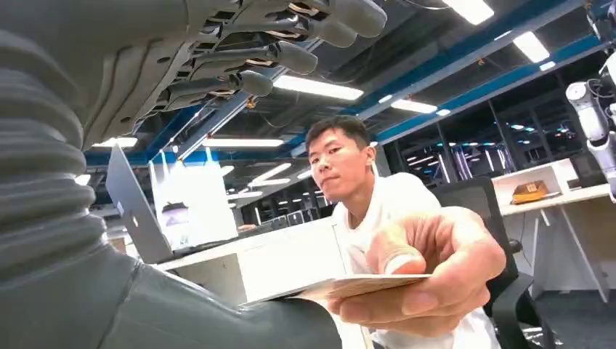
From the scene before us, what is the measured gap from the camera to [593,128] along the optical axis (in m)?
1.324

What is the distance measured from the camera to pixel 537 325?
833 mm
